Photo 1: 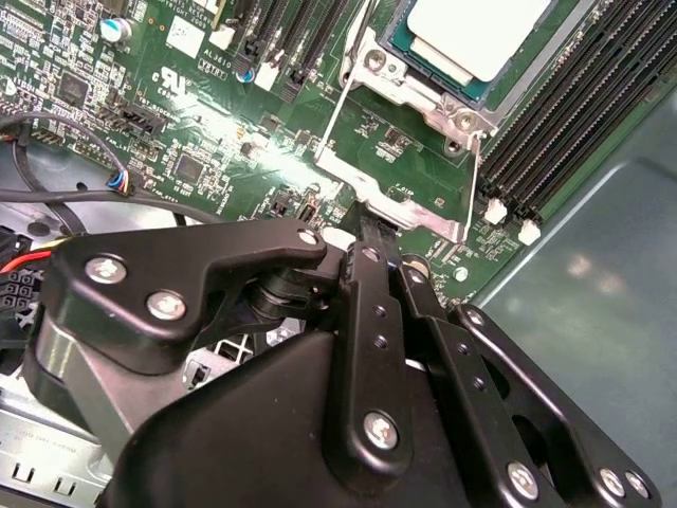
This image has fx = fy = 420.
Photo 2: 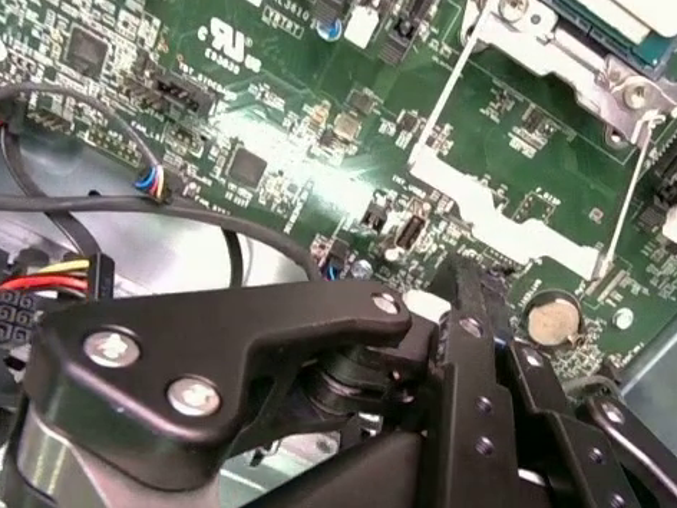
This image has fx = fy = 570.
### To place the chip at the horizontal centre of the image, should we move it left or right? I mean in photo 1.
right

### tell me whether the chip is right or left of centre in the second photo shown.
left

